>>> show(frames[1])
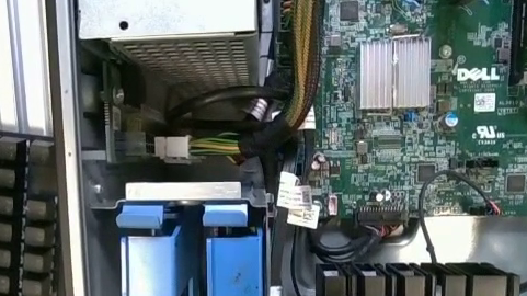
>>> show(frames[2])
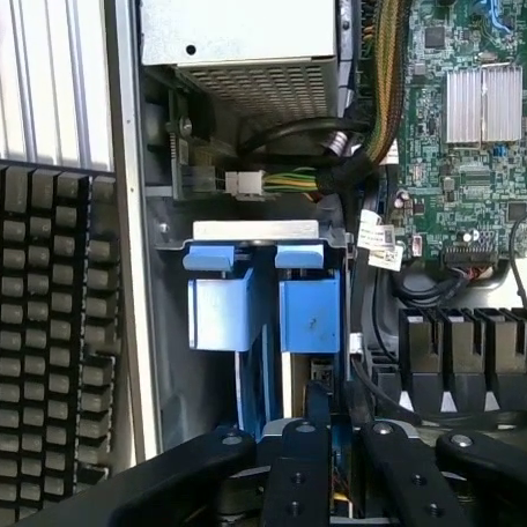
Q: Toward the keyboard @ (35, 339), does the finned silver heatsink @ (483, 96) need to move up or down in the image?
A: Down.
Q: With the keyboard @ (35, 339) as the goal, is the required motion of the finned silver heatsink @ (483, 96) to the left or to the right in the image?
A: Left.
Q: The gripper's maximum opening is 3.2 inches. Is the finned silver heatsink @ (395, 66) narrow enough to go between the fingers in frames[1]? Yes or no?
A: Yes.
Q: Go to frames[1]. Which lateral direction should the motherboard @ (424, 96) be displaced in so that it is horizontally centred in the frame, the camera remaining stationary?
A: Left.
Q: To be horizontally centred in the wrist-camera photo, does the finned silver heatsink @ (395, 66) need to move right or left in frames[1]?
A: Left.
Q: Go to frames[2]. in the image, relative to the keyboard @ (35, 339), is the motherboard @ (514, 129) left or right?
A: Right.
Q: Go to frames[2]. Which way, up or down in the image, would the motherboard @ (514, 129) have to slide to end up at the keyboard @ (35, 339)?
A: Down.
